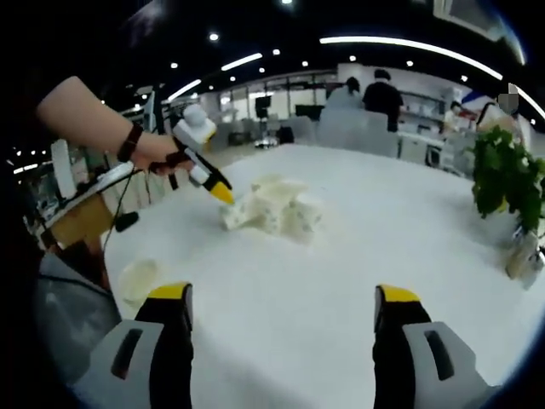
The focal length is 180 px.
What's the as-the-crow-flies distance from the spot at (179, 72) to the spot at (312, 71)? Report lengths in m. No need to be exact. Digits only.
3.8
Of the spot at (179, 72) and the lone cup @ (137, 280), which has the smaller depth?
lone cup @ (137, 280)
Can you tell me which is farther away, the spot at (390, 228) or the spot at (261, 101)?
spot at (261, 101)
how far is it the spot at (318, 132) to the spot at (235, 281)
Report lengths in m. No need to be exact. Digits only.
1.1
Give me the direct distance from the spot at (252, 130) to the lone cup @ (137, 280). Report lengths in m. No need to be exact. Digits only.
5.6
